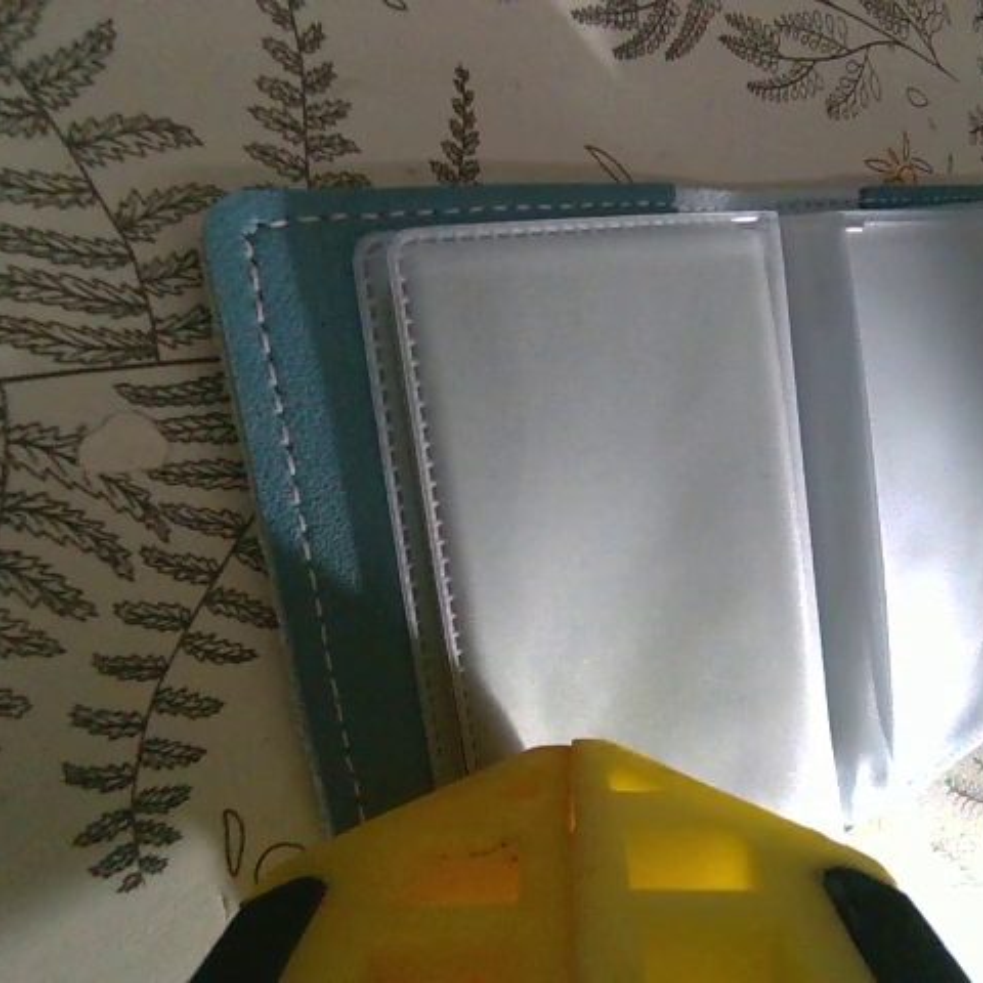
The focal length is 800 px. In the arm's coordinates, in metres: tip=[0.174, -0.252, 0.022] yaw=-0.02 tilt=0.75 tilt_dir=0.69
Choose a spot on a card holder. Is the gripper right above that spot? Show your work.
Card holder: at (308, 515)
Going straight down, the gripper lands at: (529, 763)
Offset right in the picture ≈ -0.029 m
Offset up in the picture ≈ 0.032 m
Picture right, in the arm's axes = (cos(yaw), sin(yaw)) = (cos(-0.02), sin(-0.02)) = (1.000, -0.020)
Picture up, in the arm's axes = (-sin(yaw), cos(yaw)) = (0.020, 1.000)
Move = offset right · picture right + offset up · picture up = -0.029 · (1.000, -0.020) + 0.032 · (0.020, 1.000) = (-0.028, 0.033) m
New position = tip + move = (0.174, -0.252) + (-0.028, 0.033) = (0.146, -0.219) m
Distance to move = √((-0.028)² + 0.033²) = 0.043 m
Lined up (within 0.02 m)? 0.043 ≥ 0.02, so no
